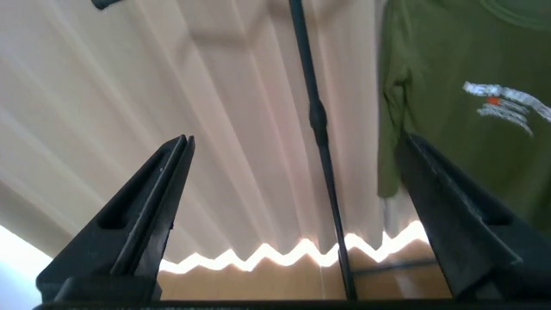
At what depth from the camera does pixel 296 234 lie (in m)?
1.08

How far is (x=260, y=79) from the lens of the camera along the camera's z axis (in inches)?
24.82

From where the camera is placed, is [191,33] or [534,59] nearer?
[534,59]

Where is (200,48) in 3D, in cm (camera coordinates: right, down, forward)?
(-15.4, -22.5, 59.5)

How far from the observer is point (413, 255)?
41.97 inches

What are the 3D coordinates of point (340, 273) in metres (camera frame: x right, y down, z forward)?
(0.263, 0.462, 1.080)

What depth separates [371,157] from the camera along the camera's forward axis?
0.80m

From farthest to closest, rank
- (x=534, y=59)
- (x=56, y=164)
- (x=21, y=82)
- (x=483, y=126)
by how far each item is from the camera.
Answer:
(x=56, y=164)
(x=21, y=82)
(x=483, y=126)
(x=534, y=59)

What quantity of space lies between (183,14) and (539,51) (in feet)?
1.88

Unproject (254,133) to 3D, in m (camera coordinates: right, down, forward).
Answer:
(-0.049, -0.055, 0.747)

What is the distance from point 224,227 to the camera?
3.462ft

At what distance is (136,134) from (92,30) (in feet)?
0.89

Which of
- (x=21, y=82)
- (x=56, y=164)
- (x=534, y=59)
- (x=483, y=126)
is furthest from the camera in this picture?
(x=56, y=164)

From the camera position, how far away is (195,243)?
1.15 m

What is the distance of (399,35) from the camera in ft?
1.59

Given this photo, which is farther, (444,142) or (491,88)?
(444,142)

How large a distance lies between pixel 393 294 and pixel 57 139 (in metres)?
1.19

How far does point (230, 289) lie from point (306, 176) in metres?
0.65

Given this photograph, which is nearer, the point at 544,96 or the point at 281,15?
the point at 544,96

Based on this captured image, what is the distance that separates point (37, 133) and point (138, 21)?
0.49 metres

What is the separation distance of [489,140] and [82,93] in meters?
0.87

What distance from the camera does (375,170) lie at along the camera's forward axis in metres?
0.83

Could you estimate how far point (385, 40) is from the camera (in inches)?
20.20
